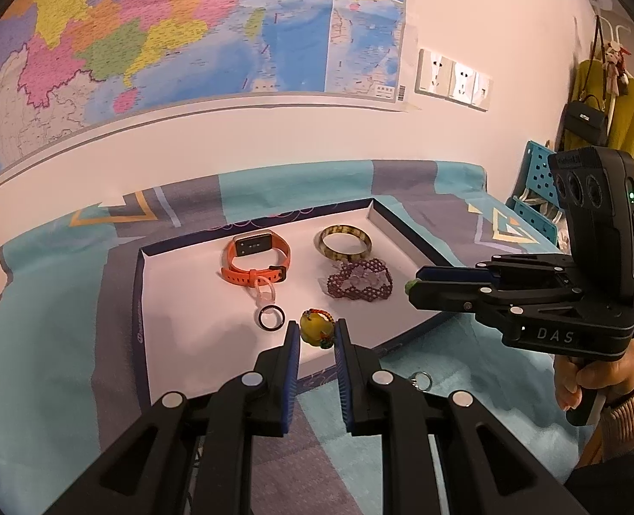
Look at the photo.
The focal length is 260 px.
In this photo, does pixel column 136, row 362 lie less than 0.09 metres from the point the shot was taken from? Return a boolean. False
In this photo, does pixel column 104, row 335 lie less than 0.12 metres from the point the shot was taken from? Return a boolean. False
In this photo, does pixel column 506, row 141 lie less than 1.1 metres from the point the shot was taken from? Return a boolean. True
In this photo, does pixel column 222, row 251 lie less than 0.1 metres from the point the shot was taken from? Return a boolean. False
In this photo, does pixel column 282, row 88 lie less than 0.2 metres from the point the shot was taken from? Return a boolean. False
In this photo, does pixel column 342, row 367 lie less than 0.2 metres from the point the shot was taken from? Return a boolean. True
